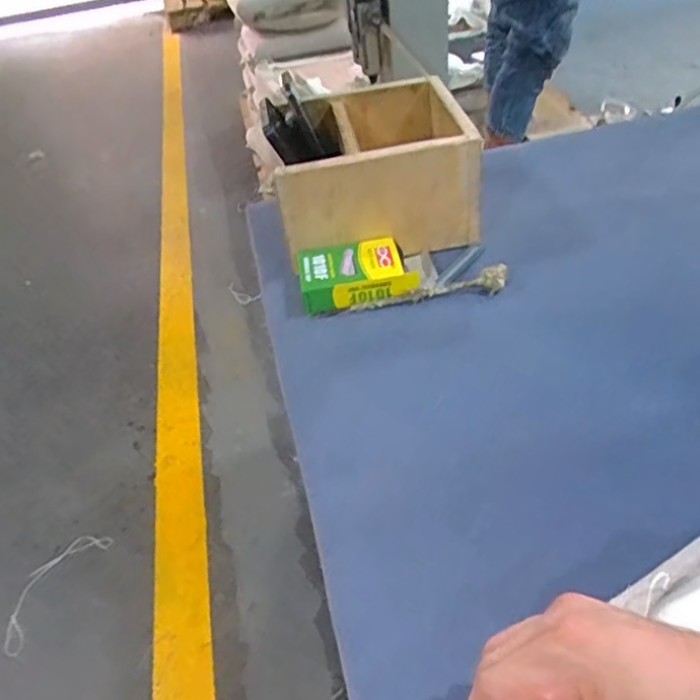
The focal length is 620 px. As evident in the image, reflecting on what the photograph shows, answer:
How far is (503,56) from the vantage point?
1.377 meters

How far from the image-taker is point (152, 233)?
226.6 centimetres

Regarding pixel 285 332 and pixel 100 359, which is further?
pixel 100 359

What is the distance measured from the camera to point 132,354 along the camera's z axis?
5.953ft

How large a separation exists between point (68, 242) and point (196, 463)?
1.261m

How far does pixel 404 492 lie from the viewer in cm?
51.5

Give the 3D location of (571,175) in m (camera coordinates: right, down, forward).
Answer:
(0.286, -0.226, 0.801)

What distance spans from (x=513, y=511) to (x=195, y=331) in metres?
1.462

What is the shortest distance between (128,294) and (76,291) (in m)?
0.205

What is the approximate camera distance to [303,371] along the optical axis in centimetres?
60.9

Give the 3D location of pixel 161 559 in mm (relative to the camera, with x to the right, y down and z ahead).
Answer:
(-411, 457, 1355)

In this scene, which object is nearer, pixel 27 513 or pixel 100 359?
pixel 27 513

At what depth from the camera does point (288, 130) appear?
0.719 m

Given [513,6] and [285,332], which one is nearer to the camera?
[285,332]

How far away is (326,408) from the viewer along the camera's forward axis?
570mm

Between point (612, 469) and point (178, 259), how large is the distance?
181.1 cm

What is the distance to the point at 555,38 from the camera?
122.2 centimetres

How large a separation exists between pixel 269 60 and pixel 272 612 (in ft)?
6.214

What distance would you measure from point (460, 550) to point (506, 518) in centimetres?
4.4

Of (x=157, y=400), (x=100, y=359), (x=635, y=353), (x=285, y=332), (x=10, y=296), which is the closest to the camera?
(x=635, y=353)

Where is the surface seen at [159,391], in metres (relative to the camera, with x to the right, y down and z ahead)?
(-0.516, 0.112, 1.685)

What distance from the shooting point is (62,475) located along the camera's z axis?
60.41 inches

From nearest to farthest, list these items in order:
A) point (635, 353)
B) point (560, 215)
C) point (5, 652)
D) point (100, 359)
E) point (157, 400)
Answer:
point (635, 353)
point (560, 215)
point (5, 652)
point (157, 400)
point (100, 359)
